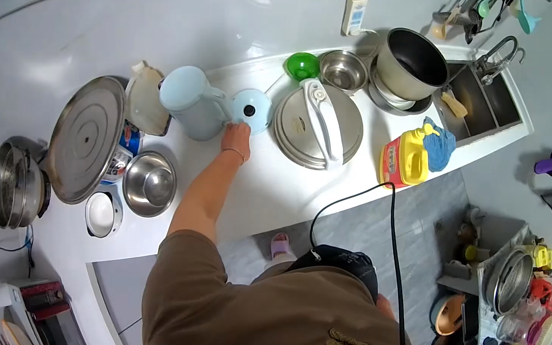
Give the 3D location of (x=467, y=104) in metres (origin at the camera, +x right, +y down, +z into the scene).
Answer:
(1.066, -0.374, 0.933)

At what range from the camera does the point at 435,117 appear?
740 mm

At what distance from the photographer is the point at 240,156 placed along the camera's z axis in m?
0.601

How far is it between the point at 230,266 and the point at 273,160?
0.948 m

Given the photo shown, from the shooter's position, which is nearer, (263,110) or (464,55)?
(263,110)

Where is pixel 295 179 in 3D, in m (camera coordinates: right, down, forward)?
(0.059, 0.020, 0.699)

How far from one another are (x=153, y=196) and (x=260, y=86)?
1.731ft

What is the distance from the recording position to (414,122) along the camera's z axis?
731mm

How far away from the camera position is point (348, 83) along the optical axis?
0.771m

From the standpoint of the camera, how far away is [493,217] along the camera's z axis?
118.1 centimetres

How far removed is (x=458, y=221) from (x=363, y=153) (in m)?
1.362

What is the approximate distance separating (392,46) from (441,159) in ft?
1.545

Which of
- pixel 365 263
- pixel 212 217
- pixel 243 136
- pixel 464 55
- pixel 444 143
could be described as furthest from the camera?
pixel 464 55

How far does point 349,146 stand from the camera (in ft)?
1.954

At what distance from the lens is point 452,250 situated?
1.346m

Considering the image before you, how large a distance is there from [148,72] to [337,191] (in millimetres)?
668

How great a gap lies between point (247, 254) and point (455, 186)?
1.643m

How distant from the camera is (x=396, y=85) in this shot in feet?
1.888

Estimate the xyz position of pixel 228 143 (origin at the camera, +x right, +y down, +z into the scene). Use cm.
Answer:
(-12.9, -7.8, 62.1)

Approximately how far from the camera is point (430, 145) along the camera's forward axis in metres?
0.711

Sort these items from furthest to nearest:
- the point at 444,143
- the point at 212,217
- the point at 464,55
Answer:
1. the point at 464,55
2. the point at 444,143
3. the point at 212,217

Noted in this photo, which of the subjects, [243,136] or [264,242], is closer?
[243,136]

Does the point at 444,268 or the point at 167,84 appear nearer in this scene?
the point at 167,84
